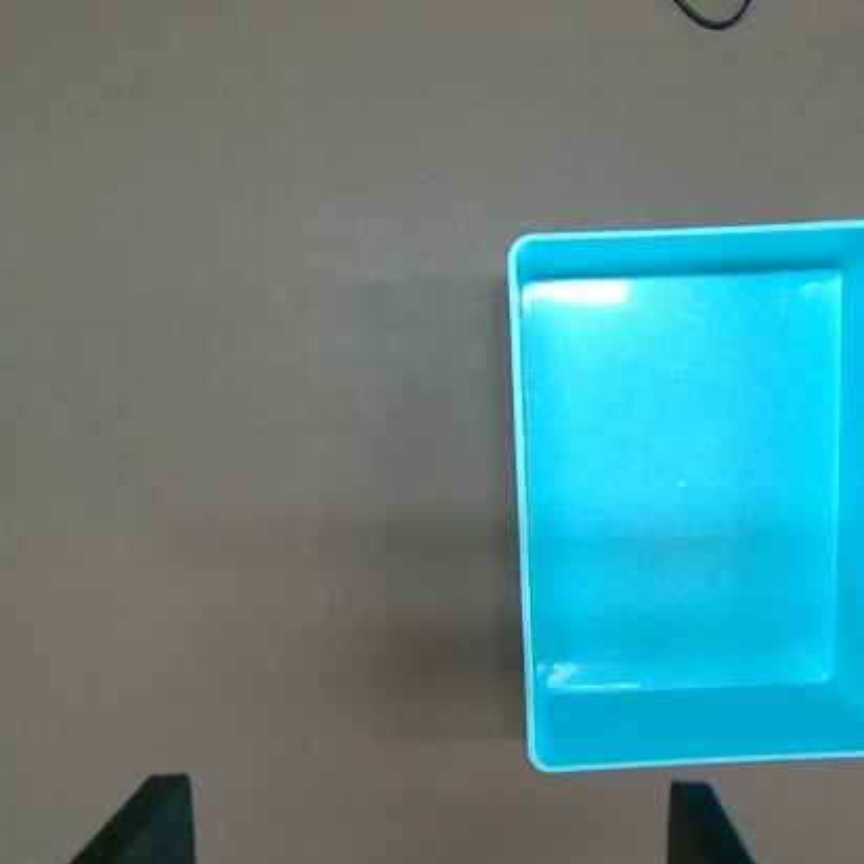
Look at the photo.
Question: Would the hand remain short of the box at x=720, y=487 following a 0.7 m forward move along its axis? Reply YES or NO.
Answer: NO

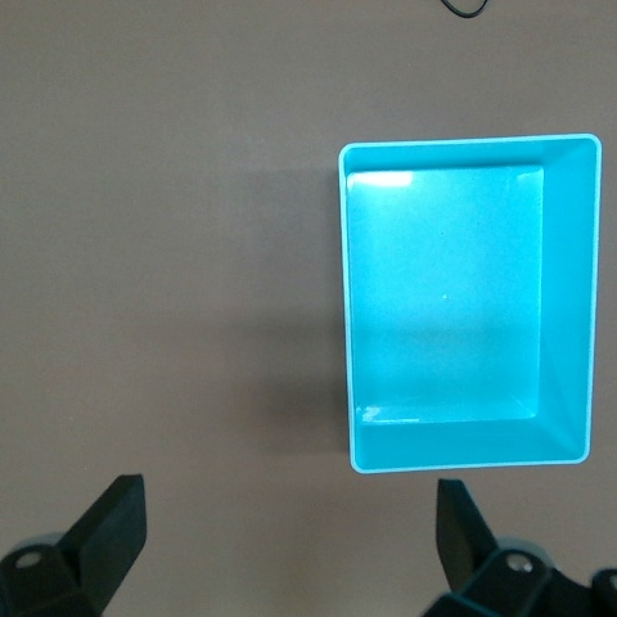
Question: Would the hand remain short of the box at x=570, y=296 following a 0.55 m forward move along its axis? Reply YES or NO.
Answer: NO

